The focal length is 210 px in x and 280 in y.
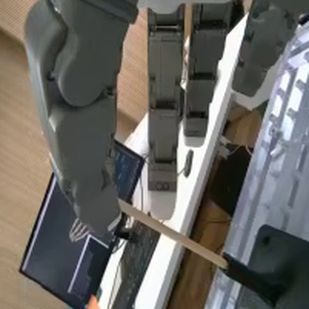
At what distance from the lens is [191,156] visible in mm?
610

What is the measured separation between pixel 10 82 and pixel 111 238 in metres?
2.30

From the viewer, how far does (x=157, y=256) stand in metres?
0.60

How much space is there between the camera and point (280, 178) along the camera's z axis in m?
0.21

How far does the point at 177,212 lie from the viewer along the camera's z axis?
0.57 meters

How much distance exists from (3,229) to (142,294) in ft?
7.81

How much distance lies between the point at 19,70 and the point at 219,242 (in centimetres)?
251.9

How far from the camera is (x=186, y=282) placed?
173.1 cm

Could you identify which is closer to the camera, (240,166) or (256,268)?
(256,268)

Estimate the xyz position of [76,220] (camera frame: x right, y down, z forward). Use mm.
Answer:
(-318, 202, 847)

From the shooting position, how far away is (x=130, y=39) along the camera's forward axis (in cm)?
241.9

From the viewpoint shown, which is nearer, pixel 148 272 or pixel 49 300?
pixel 148 272

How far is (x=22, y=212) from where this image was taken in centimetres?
233.9

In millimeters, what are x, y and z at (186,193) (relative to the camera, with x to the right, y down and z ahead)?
(85, 77, 558)

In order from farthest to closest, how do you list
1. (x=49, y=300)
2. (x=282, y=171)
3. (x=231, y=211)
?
(x=49, y=300)
(x=231, y=211)
(x=282, y=171)

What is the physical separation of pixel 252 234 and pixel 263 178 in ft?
0.15

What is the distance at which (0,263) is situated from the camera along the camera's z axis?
228.0 cm
